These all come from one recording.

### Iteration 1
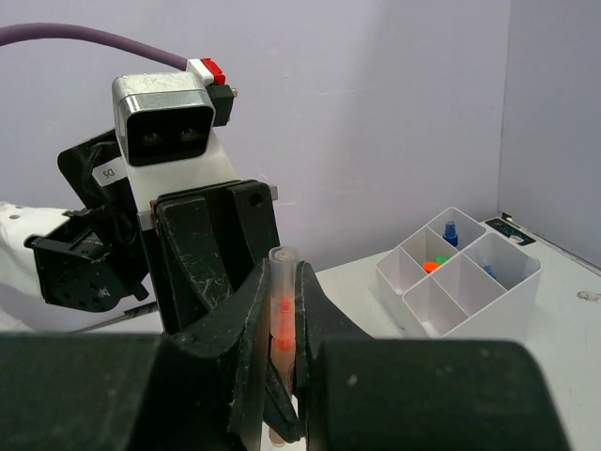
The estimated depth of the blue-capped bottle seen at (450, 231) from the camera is 56.5 cm.
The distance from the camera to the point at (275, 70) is 60.3 cm.

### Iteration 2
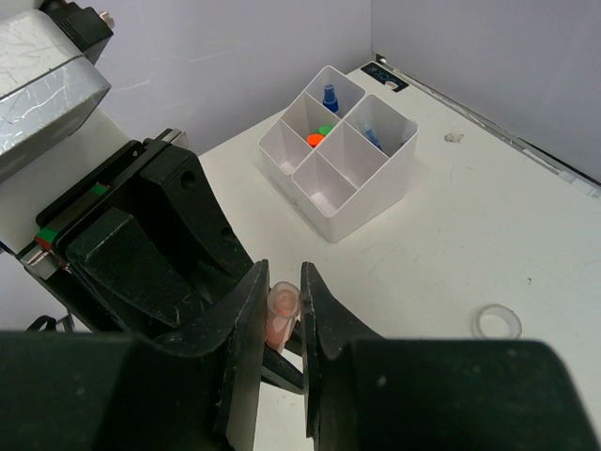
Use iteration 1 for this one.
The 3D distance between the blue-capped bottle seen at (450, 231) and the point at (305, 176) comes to 27.8 cm.
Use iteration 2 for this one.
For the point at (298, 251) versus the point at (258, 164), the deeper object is the point at (258, 164).
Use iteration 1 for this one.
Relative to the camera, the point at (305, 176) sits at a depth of 69.8 cm.
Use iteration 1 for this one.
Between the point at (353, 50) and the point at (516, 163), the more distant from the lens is the point at (516, 163).
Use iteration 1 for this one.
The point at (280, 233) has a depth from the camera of 74.0 cm.
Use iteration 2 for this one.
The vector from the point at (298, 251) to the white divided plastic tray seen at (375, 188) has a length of 13.8 cm.
